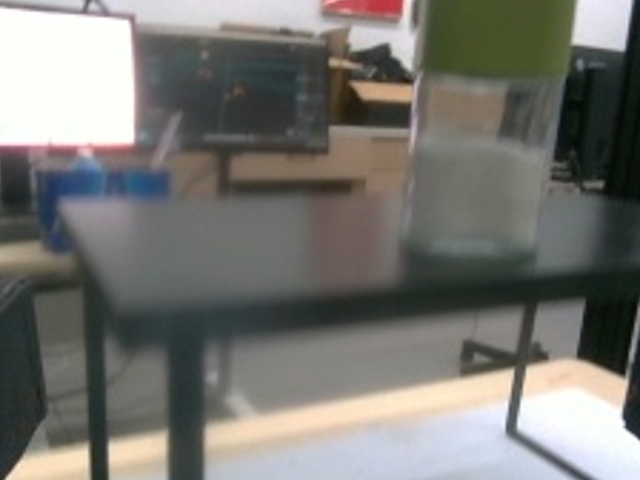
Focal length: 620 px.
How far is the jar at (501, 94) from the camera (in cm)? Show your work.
Physical span ≈ 5.8 cm
Endpoints: (418, 80), (558, 104)
Span in the image = √((558 - 418)² + (104 - 80)²) = 142 px
Distance from the camera = focal length · physical span / span in the image = 620 · 5.8 / 142 = 25.3 cm
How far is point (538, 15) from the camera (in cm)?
23.9
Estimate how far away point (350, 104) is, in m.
2.945
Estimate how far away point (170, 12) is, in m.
2.950
